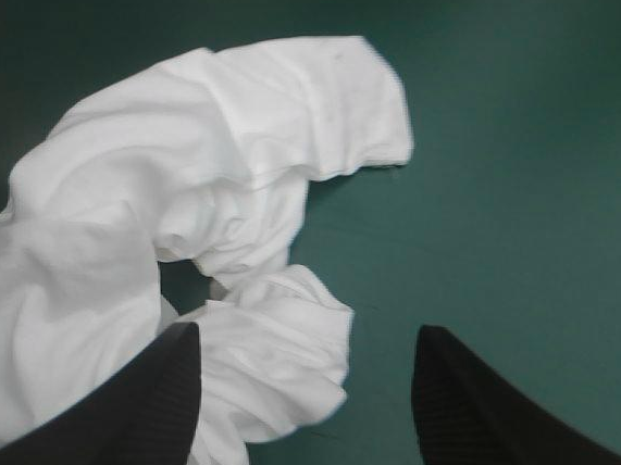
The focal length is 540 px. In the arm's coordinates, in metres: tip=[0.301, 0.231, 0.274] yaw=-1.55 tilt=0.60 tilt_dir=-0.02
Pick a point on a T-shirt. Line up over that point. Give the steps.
T-shirt: at (172, 203)
Spot straight below the gripper: (294, 356)
Gap right in the image: about -0.056 m
Gap up in the image: about 0.065 m
Image right, in the arm's axes = (cos(yaw), sin(yaw)) = (cos(-1.55), sin(-1.55)) = (0.021, -1.000)
Image up, in the arm's axes = (-sin(yaw), cos(yaw)) = (1.000, 0.021)
Move = gap right * image right + gap up * image up = -0.056 * (0.021, -1.000) + 0.065 * (1.000, 0.021) = (0.064, 0.057) m
Goal = tip + move = (0.301, 0.231) + (0.064, 0.057) = (0.365, 0.288) m
Length of the move = sqrt(0.064^2 + 0.057^2) = 0.086 m
Lined up before moving (within 0.02 m)? 0.086 >= 0.02, so no
